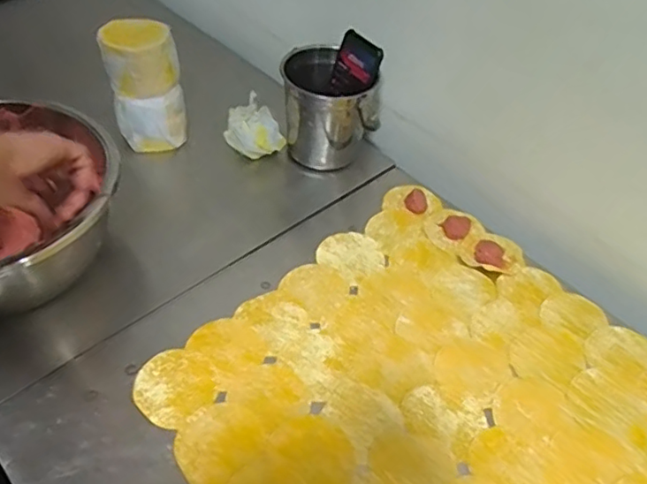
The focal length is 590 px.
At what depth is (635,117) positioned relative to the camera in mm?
836

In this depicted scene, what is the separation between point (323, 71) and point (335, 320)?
367 millimetres

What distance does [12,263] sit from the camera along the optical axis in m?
0.550

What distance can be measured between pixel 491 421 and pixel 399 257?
230 millimetres

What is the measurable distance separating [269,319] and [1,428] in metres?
0.280

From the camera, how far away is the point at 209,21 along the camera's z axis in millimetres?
2015

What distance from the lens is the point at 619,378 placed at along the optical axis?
2.132 ft

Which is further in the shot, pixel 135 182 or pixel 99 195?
pixel 135 182

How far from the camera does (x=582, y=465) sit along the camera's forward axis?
1.900ft

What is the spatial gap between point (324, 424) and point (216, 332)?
156mm

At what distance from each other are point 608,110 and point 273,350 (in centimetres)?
59.3

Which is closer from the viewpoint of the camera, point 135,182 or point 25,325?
point 25,325

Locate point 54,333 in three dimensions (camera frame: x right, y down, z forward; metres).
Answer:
(-0.309, 0.105, 0.680)

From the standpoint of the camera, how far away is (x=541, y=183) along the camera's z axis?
90.5 cm

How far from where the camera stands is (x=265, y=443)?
0.574 m

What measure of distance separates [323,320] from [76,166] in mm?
307

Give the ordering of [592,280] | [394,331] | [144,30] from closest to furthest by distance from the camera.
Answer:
[394,331] < [144,30] < [592,280]

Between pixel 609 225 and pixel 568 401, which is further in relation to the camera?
pixel 609 225

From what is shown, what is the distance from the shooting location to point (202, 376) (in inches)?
24.21

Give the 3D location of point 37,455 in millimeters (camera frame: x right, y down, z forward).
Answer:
(-267, 200, 553)

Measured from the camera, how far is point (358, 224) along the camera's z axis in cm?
78.3

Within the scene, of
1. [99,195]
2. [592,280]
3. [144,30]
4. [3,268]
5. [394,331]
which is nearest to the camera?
[3,268]

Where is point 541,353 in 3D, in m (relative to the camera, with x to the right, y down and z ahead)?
(0.245, 0.126, 0.664)
